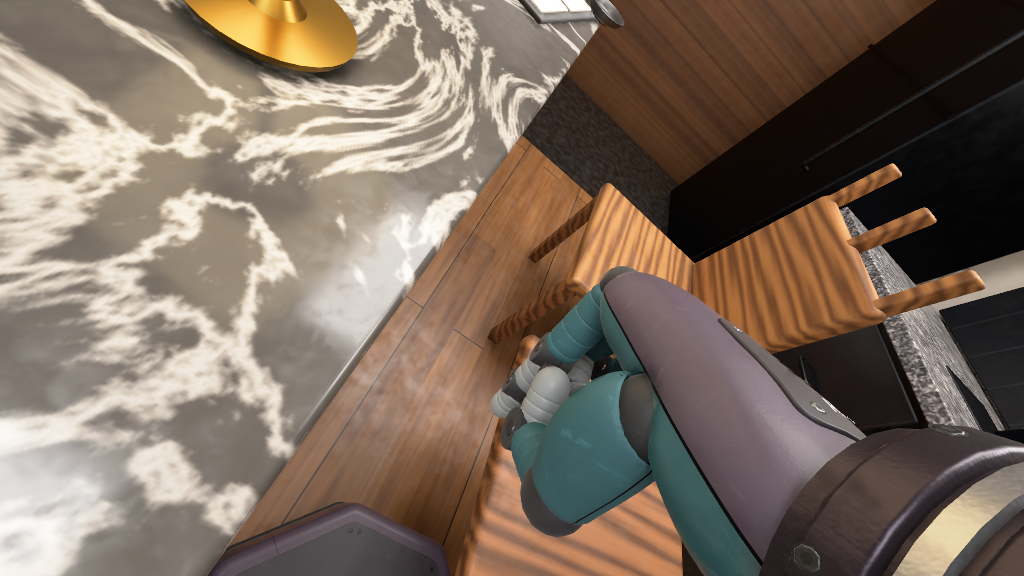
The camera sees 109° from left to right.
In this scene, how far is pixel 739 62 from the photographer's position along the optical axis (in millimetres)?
2426

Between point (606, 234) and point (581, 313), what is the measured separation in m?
1.079

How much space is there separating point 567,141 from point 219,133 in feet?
7.290

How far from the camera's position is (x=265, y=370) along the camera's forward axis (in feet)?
1.028

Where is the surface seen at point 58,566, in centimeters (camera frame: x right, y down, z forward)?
(-26.6, 16.3, 21.6)

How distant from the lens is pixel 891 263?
1613 millimetres

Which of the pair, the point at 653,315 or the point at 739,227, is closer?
the point at 653,315

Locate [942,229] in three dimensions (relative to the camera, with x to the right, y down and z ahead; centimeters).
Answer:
(191.9, -26.1, 164.3)

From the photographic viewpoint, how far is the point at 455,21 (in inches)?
29.32

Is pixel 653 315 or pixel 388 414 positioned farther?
pixel 388 414

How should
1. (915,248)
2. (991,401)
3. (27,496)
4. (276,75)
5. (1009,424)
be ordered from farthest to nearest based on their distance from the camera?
1. (915,248)
2. (991,401)
3. (1009,424)
4. (276,75)
5. (27,496)

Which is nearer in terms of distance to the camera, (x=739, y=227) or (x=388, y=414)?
(x=388, y=414)

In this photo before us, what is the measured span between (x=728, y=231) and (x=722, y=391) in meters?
2.302

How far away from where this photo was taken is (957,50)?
1546 millimetres

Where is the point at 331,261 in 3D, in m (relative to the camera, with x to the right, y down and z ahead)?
(-0.189, -0.028, 0.386)

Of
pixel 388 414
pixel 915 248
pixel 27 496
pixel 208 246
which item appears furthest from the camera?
pixel 915 248

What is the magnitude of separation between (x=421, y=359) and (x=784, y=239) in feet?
3.887

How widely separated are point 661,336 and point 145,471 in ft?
1.135

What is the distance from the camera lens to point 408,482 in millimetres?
1010

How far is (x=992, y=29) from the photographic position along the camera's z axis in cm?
147.2

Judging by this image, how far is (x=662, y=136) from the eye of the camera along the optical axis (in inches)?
113.97

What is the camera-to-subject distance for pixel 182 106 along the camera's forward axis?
37.0 centimetres

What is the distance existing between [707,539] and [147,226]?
1.418 feet
